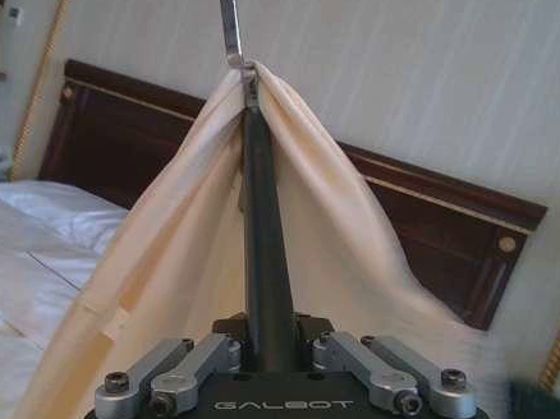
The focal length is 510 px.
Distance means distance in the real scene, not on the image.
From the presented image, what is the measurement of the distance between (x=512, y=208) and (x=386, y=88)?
579 mm

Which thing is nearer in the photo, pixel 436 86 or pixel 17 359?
pixel 17 359

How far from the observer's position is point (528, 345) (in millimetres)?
1619

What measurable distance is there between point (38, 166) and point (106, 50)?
2.065ft

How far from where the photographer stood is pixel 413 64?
5.822 ft

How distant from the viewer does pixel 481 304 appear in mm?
1619

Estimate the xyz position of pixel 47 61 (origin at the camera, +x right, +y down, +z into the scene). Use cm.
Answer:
(-109.6, -69.9, 229.7)

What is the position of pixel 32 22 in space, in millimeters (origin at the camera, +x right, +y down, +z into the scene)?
(-1199, -909, 2349)

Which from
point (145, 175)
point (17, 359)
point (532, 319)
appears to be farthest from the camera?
point (145, 175)

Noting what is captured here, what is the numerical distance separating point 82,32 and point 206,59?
676mm

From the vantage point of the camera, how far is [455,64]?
1.731m

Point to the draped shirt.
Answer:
(164, 271)

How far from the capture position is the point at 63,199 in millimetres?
1826

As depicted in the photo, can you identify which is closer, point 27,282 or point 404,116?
point 27,282

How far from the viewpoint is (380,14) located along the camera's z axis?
181.9 centimetres

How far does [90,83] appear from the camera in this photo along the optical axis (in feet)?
7.008

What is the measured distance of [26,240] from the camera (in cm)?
122.6

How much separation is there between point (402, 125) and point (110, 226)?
106.8 cm
